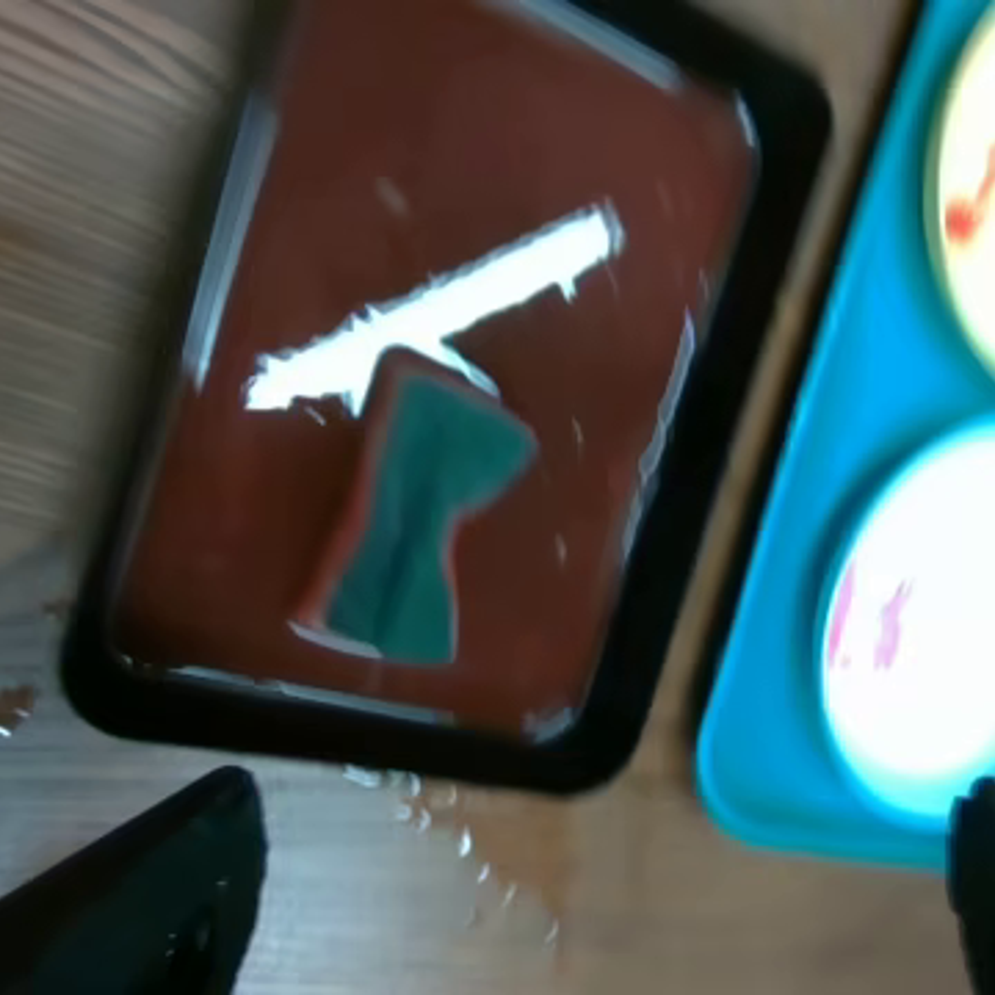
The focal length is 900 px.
Please report the distance between the lens and the blue plate at column 899, row 385. (in centimeters) Digits only.
39.2

Am I to the right of the blue plate at column 899, row 385, meaning I should slide left?
No.

